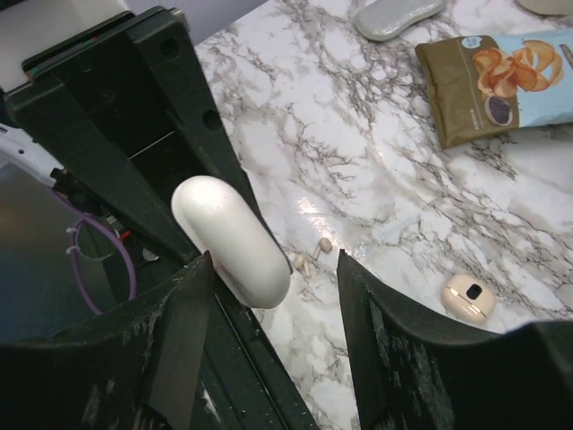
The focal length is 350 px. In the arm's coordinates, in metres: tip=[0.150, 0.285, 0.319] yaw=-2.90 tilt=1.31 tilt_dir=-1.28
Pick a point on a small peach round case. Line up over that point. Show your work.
Small peach round case: pixel (468, 298)
Spot straight below the gripper: (275, 264)
Offset right in the image: about 0.156 m
Offset up in the image: about 0.036 m (as if seen from straight overhead; perspective puts the point's pixel below the landing spot)
Image right, in the arm's axes = (cos(yaw), sin(yaw)) = (cos(-2.90), sin(-2.90)) = (-0.971, -0.239)
Image up, in the arm's axes = (-sin(yaw), cos(yaw)) = (0.239, -0.971)
Move = offset right * image right + offset up * image up = 0.156 * (-0.971, -0.239) + 0.036 * (0.239, -0.971) = (-0.143, -0.072) m
Target = tip + move = (0.150, 0.285) + (-0.143, -0.072) = (0.007, 0.213) m
Length of the move = sqrt((-0.143)^2 + (-0.072)^2) = 0.160 m
Lined up before the move (within 0.02 m)? 0.160 >= 0.02, so no
